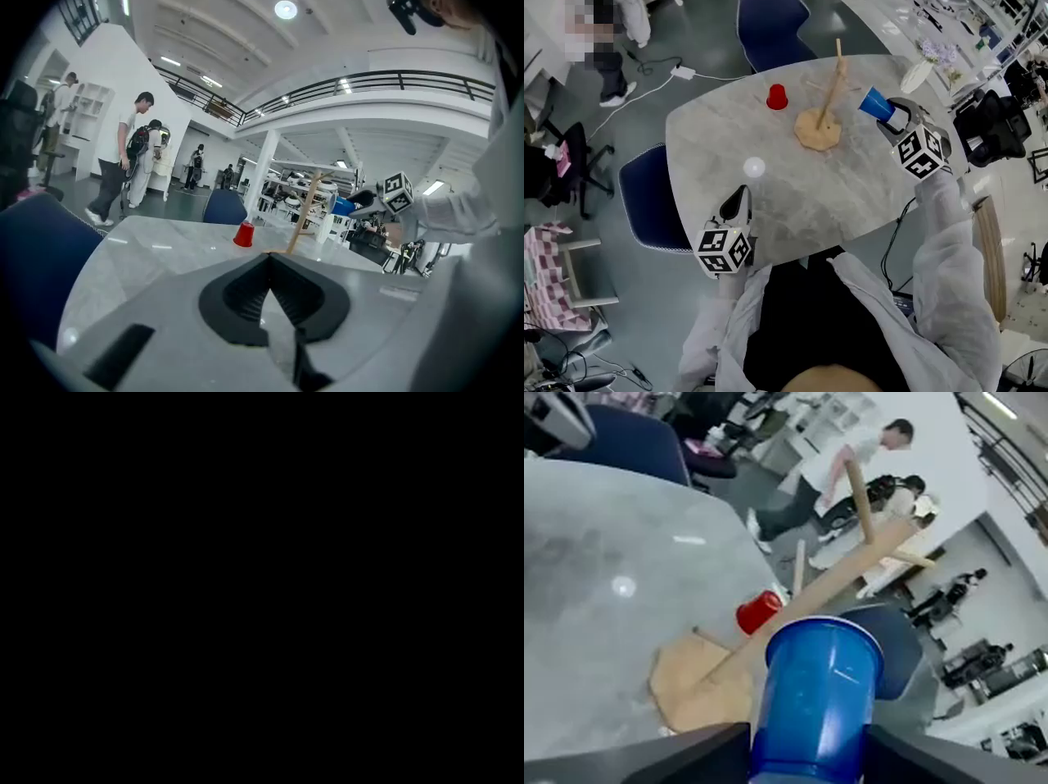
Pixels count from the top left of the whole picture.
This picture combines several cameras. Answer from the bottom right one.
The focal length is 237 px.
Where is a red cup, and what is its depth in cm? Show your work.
Pixel: (760, 610)
Edges: (739, 625), (776, 594)
Apparent size = √((776 − 739)² + (625 − 594)²) = 48 px
Real size ≈ 9.4 cm
Depth = focal length × real size / apparent size = 237 × 9.4 / 48 = 46.4 cm
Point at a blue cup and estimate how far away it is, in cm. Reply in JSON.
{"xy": [812, 706], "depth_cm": 9.4}
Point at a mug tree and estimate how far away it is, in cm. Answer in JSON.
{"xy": [699, 683], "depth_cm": 31.7}
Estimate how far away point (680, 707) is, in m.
0.280
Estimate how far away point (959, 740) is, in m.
1.976
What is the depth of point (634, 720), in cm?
23.8
